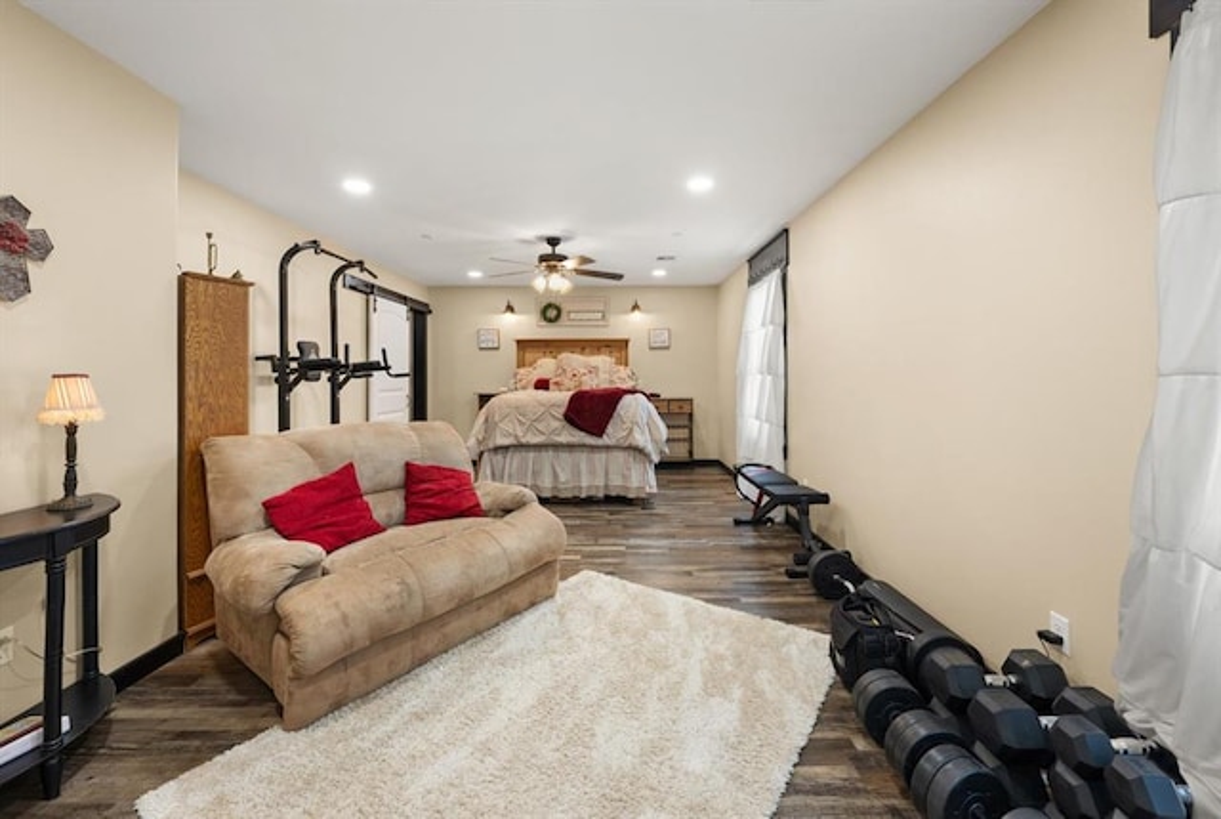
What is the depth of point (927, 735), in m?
1.53
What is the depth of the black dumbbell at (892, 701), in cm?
174.4
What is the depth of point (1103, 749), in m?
1.31
